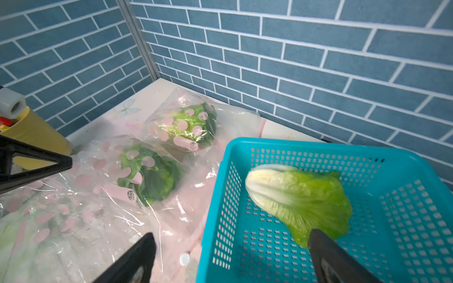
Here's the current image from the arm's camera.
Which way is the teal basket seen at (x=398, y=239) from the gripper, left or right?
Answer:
Right, I think.
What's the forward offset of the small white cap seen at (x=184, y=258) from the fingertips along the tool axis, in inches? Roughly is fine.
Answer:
Around 5 inches to go.
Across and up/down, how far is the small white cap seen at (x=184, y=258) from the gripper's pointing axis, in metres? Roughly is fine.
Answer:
Move 0.09 metres to the left and 0.23 metres down.
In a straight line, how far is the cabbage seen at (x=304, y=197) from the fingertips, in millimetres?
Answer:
219 millimetres.
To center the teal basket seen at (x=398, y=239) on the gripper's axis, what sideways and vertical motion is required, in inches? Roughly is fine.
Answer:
The alignment correction needed for the teal basket seen at (x=398, y=239) in the gripper frame is 12 inches to the right and 7 inches down.
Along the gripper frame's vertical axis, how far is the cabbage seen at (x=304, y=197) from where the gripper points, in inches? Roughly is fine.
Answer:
For the arm to point straight at the cabbage seen at (x=304, y=197), its up/down shift in gripper coordinates is 4 inches down.
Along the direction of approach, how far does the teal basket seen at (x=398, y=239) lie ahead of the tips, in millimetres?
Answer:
Around 123 millimetres to go.
